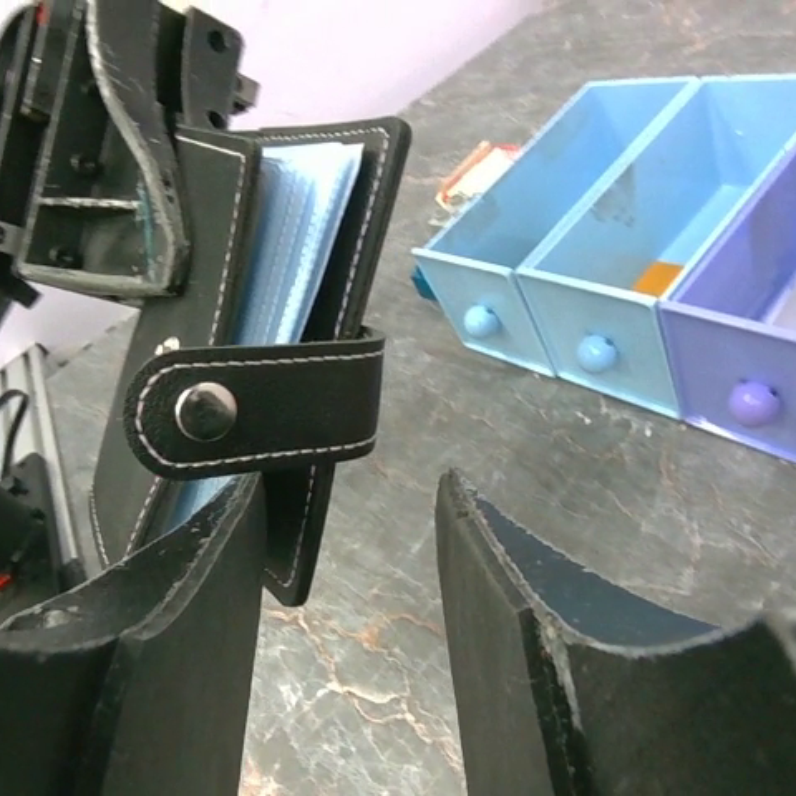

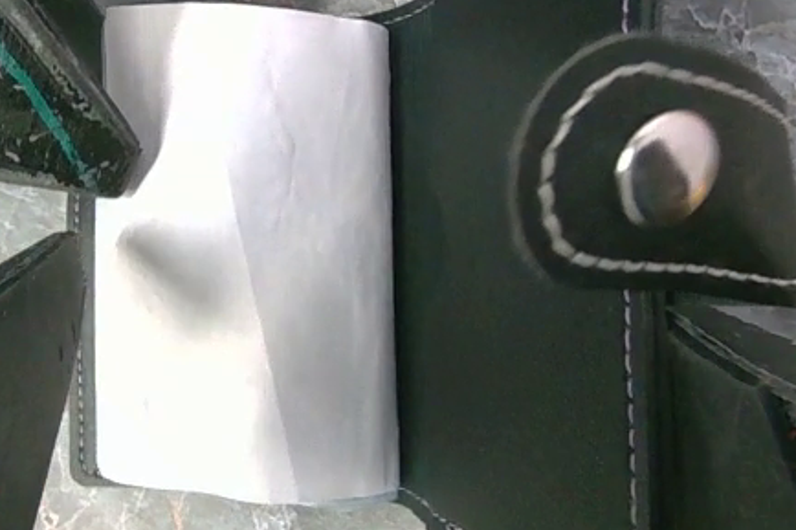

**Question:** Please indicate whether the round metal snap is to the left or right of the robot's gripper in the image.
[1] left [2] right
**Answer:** [2] right

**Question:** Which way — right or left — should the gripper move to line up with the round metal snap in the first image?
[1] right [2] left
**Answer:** [2] left

